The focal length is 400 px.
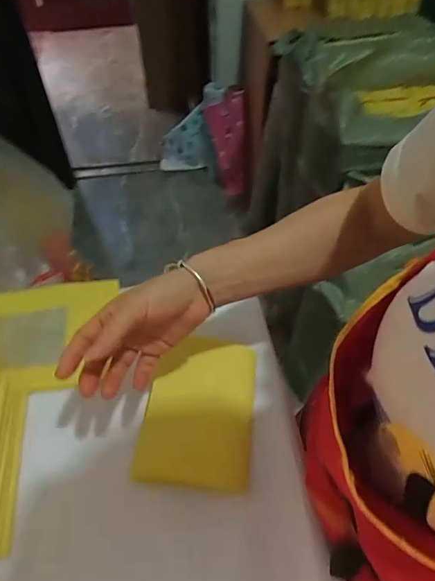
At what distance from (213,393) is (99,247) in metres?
1.745

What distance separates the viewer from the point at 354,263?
387 millimetres

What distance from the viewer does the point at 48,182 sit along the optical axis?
0.831m

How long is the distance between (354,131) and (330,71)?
11.08 inches

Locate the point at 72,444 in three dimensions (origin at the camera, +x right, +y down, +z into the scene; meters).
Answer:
(-0.154, 0.163, 0.423)

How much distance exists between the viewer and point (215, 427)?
402 mm

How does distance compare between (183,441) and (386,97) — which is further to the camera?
(386,97)

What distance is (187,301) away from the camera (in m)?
0.331

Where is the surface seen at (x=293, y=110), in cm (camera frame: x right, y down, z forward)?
(28.0, -66.3, 148.2)

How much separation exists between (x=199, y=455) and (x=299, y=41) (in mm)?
1216

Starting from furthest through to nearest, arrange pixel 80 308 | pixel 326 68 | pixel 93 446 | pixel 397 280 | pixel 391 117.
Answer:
1. pixel 326 68
2. pixel 391 117
3. pixel 80 308
4. pixel 93 446
5. pixel 397 280

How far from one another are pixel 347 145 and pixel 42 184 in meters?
0.689

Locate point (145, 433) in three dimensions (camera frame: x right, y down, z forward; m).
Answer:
(-0.070, 0.139, 0.387)

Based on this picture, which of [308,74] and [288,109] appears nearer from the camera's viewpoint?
[308,74]

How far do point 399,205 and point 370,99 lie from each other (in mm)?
921

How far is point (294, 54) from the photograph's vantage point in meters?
1.197

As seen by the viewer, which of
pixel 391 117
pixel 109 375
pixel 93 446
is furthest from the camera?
pixel 391 117

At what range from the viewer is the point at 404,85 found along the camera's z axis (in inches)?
42.63

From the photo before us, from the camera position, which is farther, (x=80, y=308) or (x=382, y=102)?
(x=382, y=102)

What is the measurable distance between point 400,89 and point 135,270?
119.7cm

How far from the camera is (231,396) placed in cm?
42.5

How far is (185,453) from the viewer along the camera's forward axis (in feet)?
1.268

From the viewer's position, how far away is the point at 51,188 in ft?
2.777
